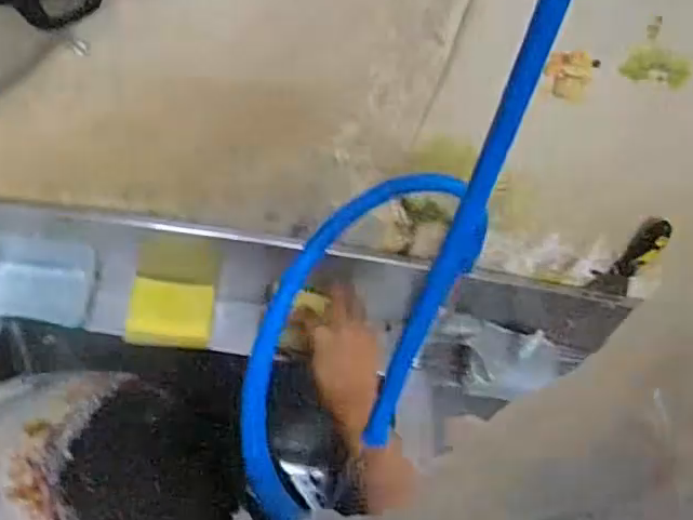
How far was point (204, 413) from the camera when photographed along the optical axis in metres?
0.656

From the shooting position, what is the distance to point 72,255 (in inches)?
30.25

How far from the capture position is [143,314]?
77.0 centimetres

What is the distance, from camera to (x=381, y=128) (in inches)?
26.34

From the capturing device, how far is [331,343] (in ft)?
2.284

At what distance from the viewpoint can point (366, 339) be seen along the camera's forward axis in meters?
0.715

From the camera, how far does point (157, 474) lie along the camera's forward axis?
1.858 feet

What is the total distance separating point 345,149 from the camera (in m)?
0.687
